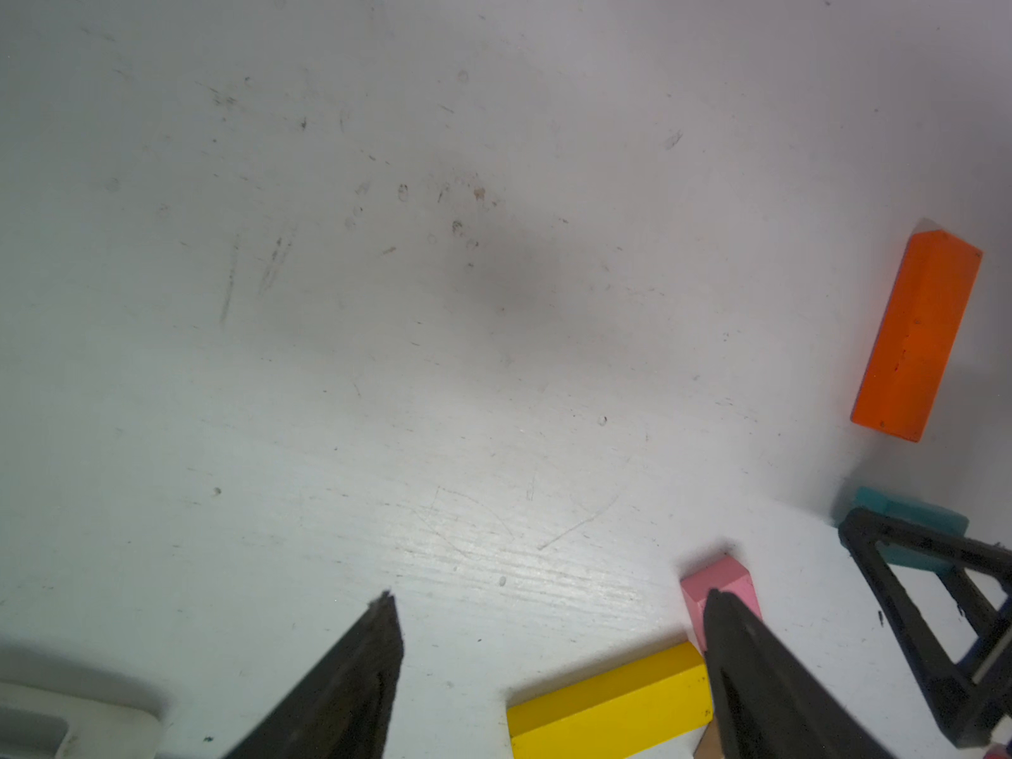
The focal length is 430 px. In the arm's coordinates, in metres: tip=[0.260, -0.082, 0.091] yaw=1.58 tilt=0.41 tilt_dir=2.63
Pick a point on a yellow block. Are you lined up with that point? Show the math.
Yellow block: pixel (608, 704)
Where the gripper would land: (519, 481)
Error right in the picture ≈ 0.036 m
Error up in the picture ≈ -0.093 m
Picture right, in the arm's axes = (cos(yaw), sin(yaw)) = (cos(1.58), sin(1.58)) = (-0.009, 1.000)
Picture up, in the arm's axes = (-sin(yaw), cos(yaw)) = (-1.000, -0.009)
Move = error right × picture right + error up × picture up = 0.036 × (-0.009, 1.000) + (-0.093) × (-1.000, -0.009) = (0.093, 0.037) m
New position = tip + move = (0.260, -0.082) + (0.093, 0.037) = (0.353, -0.045) m
Length of the move = √(0.093² + 0.037²) = 0.100 m
Lined up (within 0.02 m)? 0.100 ≥ 0.02, so no
